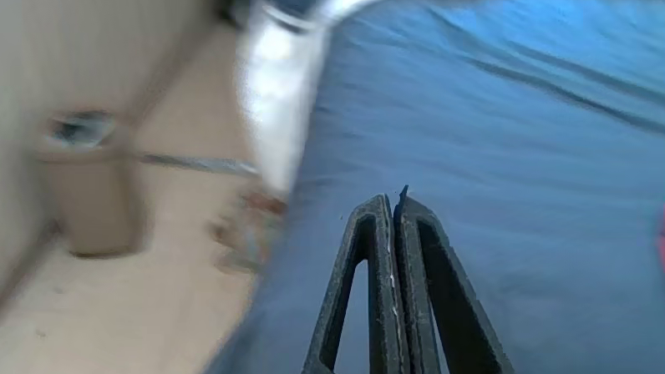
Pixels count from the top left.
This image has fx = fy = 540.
Operator: Tell me which of the spot at (x=7, y=347) and the spot at (x=495, y=267) is more distant from the lens.
Robot: The spot at (x=7, y=347)
Operator: The spot at (x=291, y=343) — depth? Round it.
Robot: 40 cm
Operator: Say the depth of the spot at (x=585, y=250). Round it.
Robot: 44 cm
Operator: What depth does the camera see the spot at (x=259, y=134) at? Round it.
Robot: 105 cm
Operator: Looking at this photo, what's the depth of the spot at (x=261, y=73)? Round it.
Robot: 97 cm
Operator: I'm wondering how far the spot at (x=495, y=267) is from the spot at (x=2, y=316). Round it.
Robot: 98 cm
Operator: the camera and the spot at (x=2, y=316) less than 45 cm apart? Return a boolean.
Robot: False
